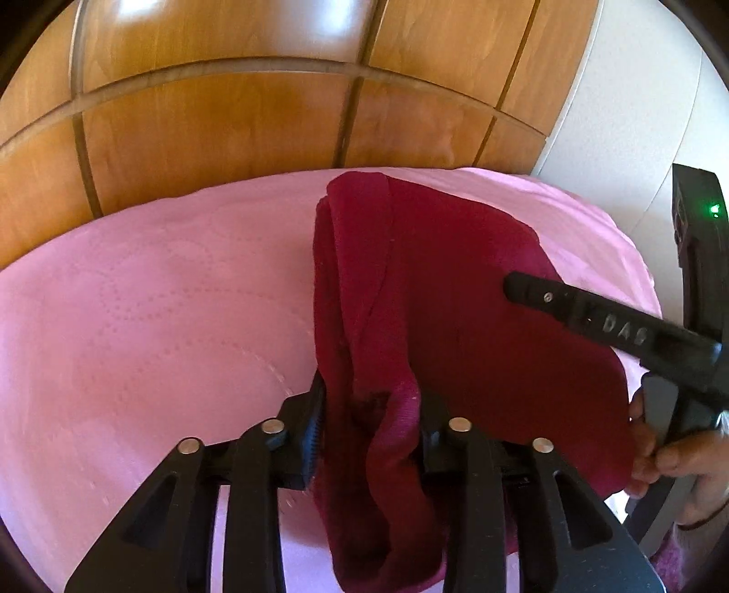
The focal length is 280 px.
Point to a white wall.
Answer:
(660, 91)

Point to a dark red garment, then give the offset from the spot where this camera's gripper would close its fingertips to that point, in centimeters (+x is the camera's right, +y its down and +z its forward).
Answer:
(455, 292), offset (5.3, -4.1, 2.5)

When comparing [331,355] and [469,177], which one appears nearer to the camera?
[331,355]

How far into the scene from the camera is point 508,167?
2.192 feet

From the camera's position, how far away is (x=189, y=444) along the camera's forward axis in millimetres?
63

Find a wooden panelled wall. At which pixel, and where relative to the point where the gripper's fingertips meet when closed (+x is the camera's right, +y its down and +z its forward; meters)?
[273, 114], offset (-0.123, -0.295, 0.176)

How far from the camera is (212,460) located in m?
0.065

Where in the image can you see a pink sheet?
(159, 297)

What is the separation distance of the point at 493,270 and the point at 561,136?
34.19 inches

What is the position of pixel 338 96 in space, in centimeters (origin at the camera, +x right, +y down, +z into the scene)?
(-3.7, -30.9, 33.2)

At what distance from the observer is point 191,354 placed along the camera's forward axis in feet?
0.491

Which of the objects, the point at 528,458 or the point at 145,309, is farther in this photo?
the point at 145,309

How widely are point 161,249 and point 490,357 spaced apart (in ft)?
0.914

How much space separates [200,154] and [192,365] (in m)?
0.297

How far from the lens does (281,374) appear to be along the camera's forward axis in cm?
15.4

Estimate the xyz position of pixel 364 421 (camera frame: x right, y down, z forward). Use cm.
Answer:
(0.0, 4.0, 9.0)

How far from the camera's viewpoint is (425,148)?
1.607 ft

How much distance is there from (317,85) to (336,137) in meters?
0.097

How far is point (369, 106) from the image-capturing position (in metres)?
0.370

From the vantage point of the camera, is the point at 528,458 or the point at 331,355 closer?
the point at 528,458

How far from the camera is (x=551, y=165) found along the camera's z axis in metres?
0.684
